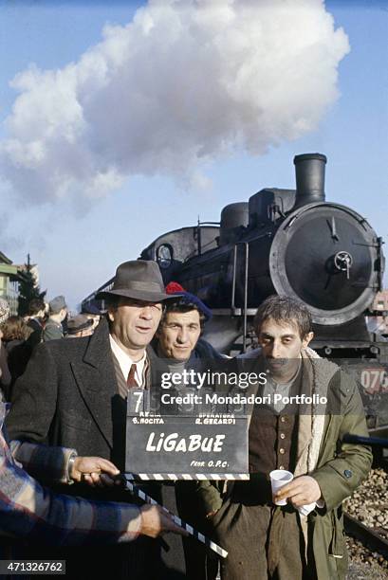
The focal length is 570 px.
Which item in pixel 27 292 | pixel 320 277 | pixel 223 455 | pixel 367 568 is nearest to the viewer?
pixel 223 455

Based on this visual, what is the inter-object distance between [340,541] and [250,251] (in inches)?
192

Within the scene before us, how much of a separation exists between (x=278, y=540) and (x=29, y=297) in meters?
7.58

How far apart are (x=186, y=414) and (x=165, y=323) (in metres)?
0.49

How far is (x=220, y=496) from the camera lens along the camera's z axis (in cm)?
213

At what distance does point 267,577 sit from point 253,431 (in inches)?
21.0

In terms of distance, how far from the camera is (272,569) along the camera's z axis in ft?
6.91

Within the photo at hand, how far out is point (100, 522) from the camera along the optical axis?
162 centimetres

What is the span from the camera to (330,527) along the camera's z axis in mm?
2137

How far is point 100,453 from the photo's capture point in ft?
6.98

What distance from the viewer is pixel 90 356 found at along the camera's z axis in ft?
7.29

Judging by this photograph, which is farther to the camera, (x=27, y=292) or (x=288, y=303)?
(x=27, y=292)

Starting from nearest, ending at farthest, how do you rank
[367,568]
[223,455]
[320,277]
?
[223,455] < [367,568] < [320,277]

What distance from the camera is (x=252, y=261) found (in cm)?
668

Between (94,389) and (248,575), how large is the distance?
0.88m

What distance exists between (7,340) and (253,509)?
3536mm

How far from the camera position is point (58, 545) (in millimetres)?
1533

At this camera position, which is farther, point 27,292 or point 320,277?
point 27,292

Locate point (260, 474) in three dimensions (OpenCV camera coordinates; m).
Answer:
(0.25, 0.69, 2.13)

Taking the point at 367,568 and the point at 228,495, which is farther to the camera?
the point at 367,568

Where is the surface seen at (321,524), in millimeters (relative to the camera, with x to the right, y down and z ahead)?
(467, 863, 2098)

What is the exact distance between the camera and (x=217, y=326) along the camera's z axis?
5.79 meters

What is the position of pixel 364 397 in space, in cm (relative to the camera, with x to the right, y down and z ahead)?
(160, 101, 536)
